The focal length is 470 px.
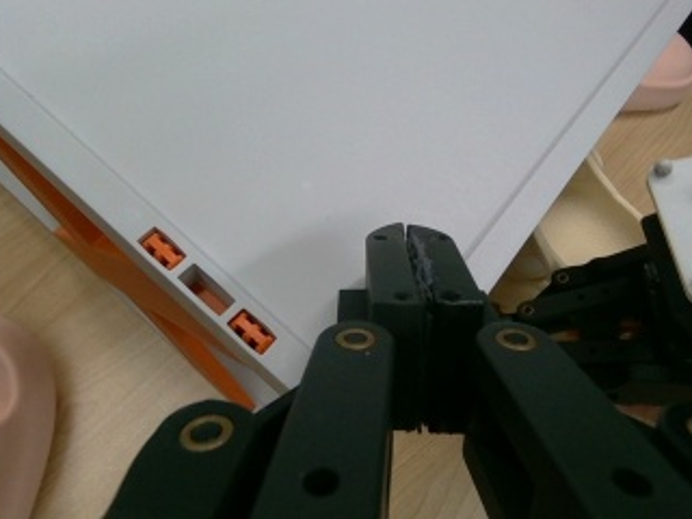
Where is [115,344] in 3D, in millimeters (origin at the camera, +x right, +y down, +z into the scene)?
(-124, 46, 255)

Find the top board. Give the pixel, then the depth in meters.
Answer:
[312, 120], 0.123 meters

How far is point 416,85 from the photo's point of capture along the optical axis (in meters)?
0.134

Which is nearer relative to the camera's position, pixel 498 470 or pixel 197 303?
pixel 498 470

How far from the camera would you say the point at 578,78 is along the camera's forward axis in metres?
0.147

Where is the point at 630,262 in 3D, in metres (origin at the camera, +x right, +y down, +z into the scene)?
(0.123, 0.001, 0.198)

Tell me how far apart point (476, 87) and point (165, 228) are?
0.315ft

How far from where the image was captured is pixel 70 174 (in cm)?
10.3

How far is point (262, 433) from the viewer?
2.40 inches

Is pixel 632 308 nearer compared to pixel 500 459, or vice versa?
pixel 500 459

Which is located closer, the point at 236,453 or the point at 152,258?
the point at 236,453

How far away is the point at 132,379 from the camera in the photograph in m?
0.249

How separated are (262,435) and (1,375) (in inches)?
8.04

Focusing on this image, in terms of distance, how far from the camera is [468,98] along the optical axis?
136mm

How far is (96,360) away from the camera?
9.85 inches

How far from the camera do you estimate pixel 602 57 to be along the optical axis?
15.3 centimetres
